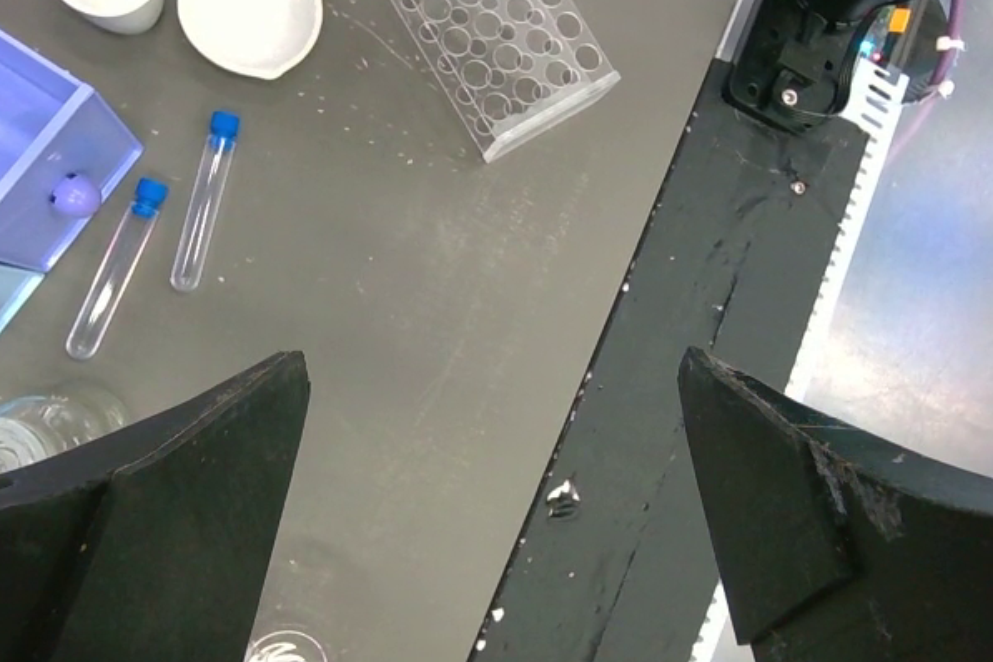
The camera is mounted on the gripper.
If the camera pans right, does the blue cap at pixel [223, 122] leave the frame later or earlier than whatever is at the centre right now?
Answer:
earlier
Of the right or left border of the picture, which does the blue cap at pixel [223, 122] sit nearer to?
Answer:
left
Facing the lens head-on, would the white dish at pixel [250, 0] be off to your left or right?
Answer:
right
